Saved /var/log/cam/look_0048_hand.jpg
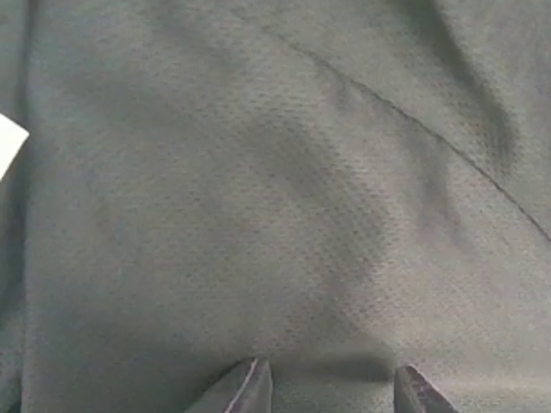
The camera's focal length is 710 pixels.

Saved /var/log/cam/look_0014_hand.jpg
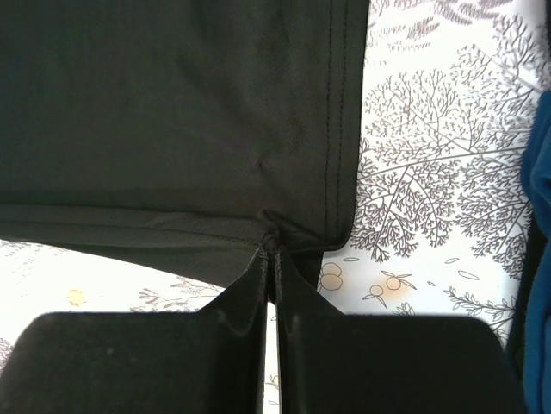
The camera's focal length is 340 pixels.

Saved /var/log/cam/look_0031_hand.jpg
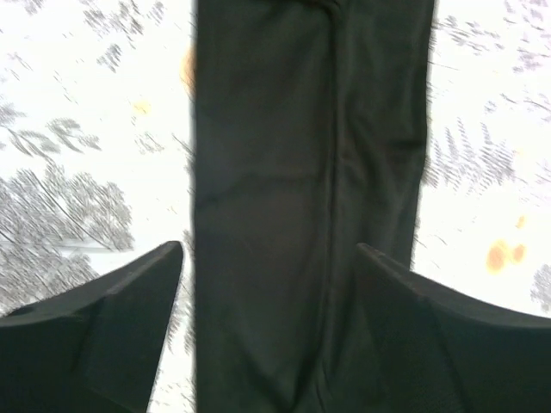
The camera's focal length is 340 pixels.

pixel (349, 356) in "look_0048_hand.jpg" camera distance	14.8 centimetres
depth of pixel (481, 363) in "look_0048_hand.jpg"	15.1 centimetres
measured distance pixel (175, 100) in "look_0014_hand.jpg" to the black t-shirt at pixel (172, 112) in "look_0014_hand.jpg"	0.7 centimetres
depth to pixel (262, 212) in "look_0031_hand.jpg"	25.4 centimetres
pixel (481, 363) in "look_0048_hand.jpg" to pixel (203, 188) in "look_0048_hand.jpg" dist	7.3 centimetres
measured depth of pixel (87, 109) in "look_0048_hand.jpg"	12.2 centimetres
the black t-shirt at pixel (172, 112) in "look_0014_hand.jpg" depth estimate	18.4 centimetres
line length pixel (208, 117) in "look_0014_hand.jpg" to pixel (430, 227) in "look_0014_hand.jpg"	12.3 centimetres
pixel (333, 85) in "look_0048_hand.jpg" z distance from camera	12.8 centimetres
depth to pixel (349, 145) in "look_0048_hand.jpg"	13.0 centimetres
